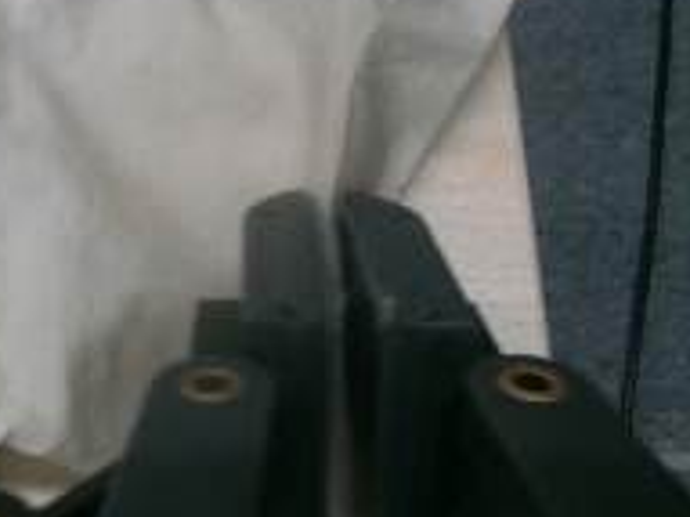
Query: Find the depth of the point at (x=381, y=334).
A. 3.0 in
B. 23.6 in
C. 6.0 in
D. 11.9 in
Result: A
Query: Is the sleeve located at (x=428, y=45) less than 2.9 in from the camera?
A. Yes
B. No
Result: B
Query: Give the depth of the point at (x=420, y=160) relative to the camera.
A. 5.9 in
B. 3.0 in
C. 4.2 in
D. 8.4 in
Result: C
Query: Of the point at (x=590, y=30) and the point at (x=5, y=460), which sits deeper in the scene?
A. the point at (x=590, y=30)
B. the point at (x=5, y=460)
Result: A
